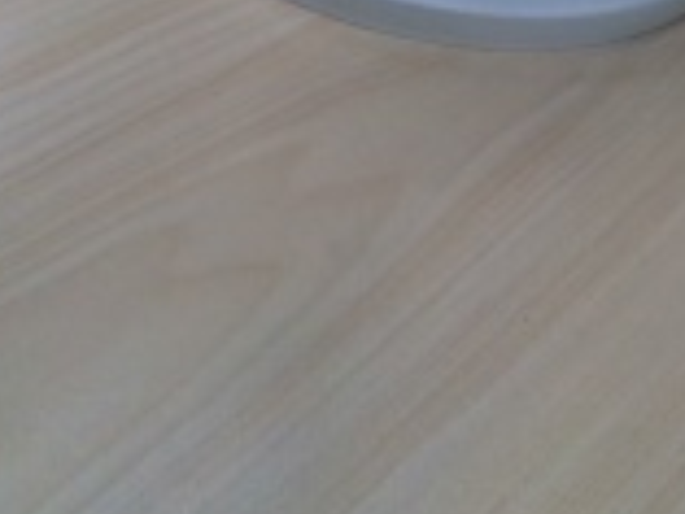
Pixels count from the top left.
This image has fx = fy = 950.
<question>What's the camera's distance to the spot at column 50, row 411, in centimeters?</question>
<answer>17.6cm</answer>
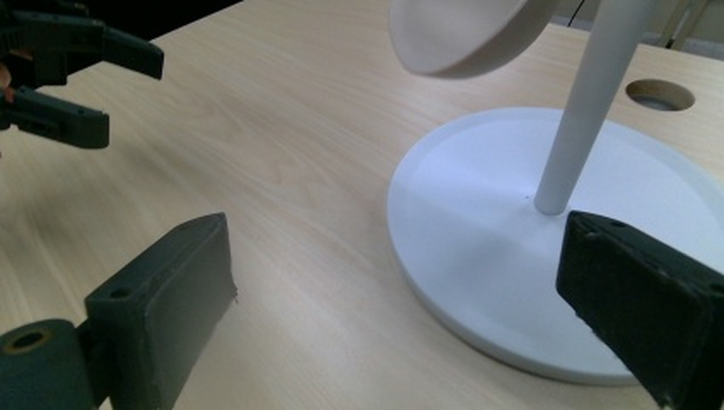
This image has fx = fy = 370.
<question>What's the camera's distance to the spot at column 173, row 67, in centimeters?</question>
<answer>44.7cm</answer>
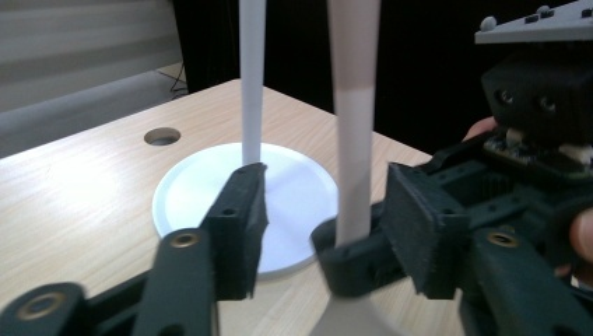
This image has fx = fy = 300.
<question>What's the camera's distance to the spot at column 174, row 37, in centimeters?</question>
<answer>163.0cm</answer>
